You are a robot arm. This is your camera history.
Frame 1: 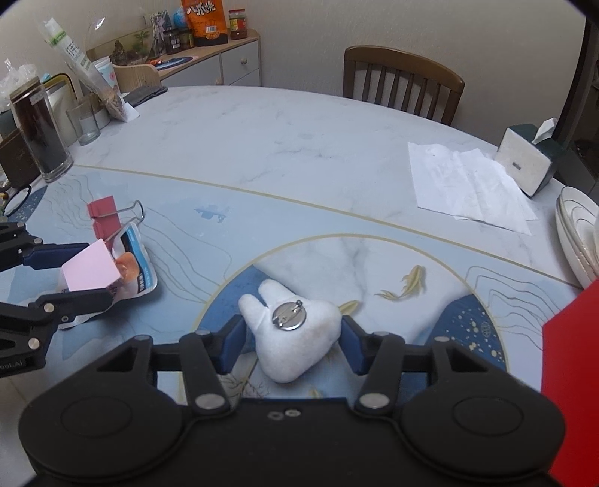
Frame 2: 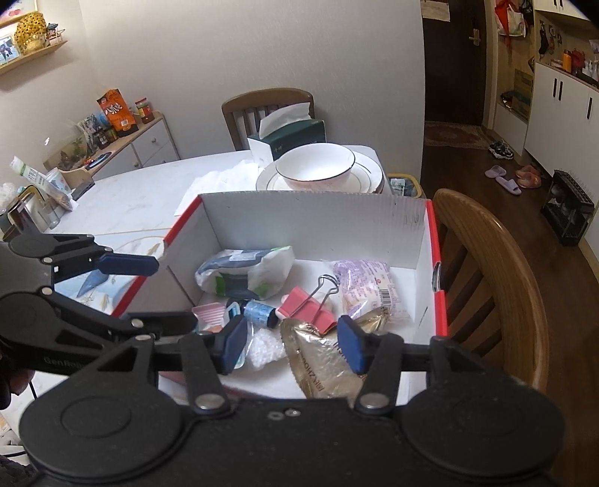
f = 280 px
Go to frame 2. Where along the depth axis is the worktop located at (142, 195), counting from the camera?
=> 62.4 cm.
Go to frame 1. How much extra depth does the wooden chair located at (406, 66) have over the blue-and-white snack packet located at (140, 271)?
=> 57.5 cm.
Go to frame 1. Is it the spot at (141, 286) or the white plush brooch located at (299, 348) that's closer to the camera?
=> The white plush brooch located at (299, 348).
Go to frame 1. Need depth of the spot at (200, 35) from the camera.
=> 74.6 cm.
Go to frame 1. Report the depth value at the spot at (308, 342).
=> 13.0 cm.
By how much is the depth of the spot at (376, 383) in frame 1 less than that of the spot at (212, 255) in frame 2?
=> 31.7 cm.
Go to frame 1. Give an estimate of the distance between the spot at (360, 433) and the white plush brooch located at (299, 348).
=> 8.5 cm.
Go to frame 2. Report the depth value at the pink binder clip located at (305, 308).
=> 26.8 cm.
